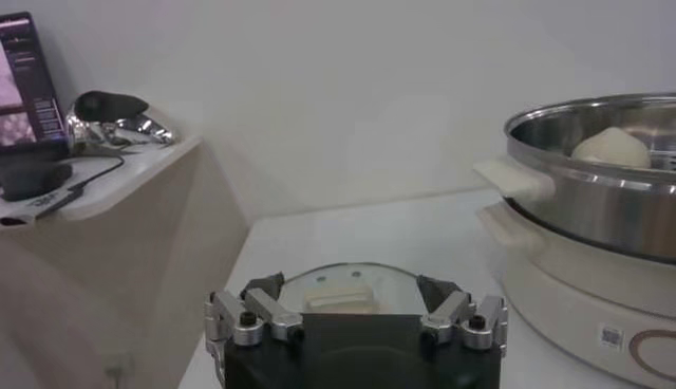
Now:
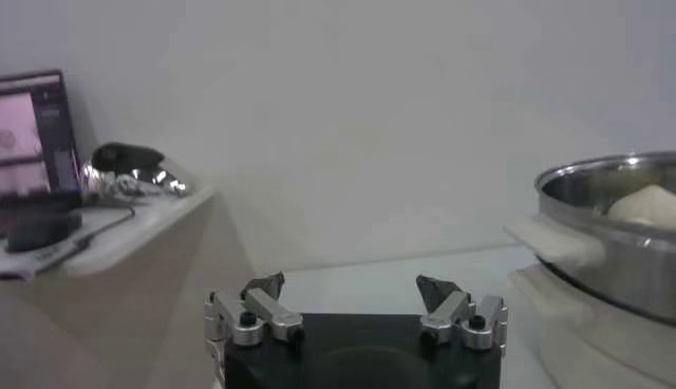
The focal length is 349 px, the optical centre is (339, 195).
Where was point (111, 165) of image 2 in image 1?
[95, 114]
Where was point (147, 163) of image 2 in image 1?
[131, 112]
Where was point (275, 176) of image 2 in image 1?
[260, 123]
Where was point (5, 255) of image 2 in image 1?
[4, 202]
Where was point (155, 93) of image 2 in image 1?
[133, 38]
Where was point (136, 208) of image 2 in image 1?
[125, 157]
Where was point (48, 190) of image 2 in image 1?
[32, 140]
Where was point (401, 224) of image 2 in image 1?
[385, 169]
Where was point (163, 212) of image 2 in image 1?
[151, 160]
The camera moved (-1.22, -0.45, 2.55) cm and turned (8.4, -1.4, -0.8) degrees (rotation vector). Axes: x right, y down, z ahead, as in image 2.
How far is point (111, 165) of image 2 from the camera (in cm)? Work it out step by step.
In image 1: (95, 114)
Lens distortion: small
Corrected for the turn = (95, 114) rotated by (-8.4, 1.4, 0.8) degrees = (114, 164)
Parallax in x = 114 - 111 = 3 px, too small to triangulate
Depth by eye ≈ 61.8 cm
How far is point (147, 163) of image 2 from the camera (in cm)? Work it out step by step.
In image 1: (131, 112)
Lens distortion: small
Corrected for the turn = (131, 112) rotated by (-8.4, 1.4, 0.8) degrees = (148, 163)
Parallax in x = 148 - 147 = 1 px, too small to triangulate
Depth by eye ≈ 62.8 cm
